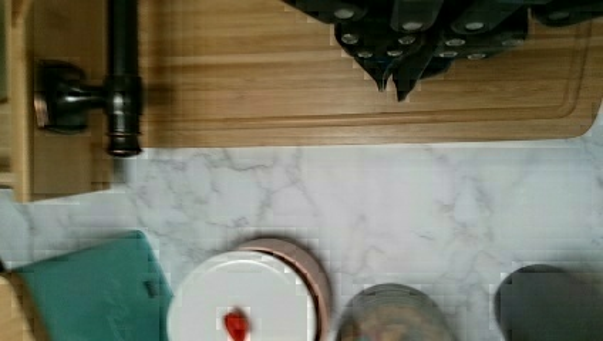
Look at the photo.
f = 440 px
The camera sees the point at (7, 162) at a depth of 41 centimetres.
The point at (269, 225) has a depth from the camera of 39 centimetres.
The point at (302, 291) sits 33 centimetres from the camera.
